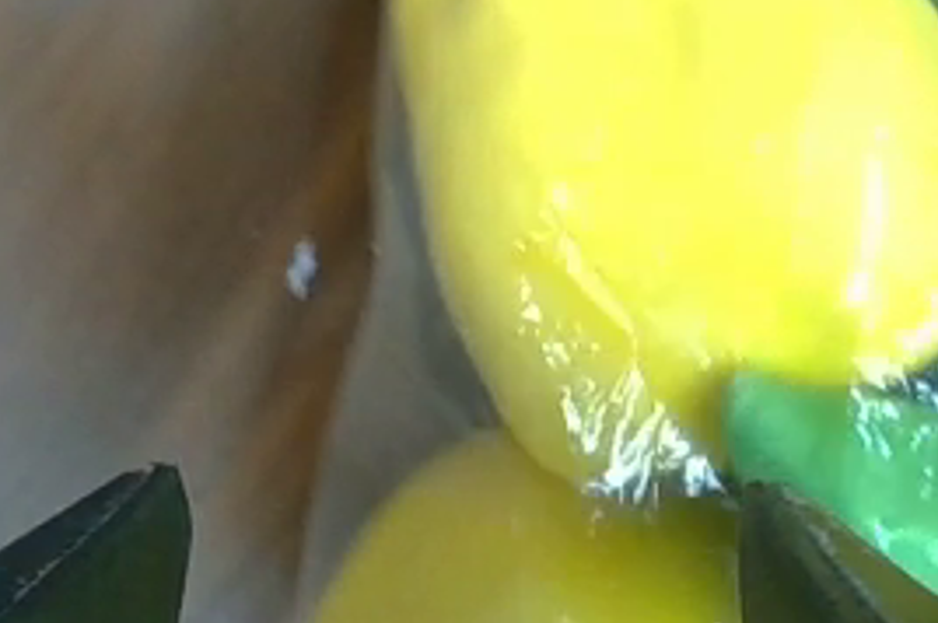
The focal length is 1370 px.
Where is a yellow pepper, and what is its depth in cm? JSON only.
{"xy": [701, 148], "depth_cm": 14.4}
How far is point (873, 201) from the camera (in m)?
0.145
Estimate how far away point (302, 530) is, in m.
0.226
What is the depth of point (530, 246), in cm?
14.4
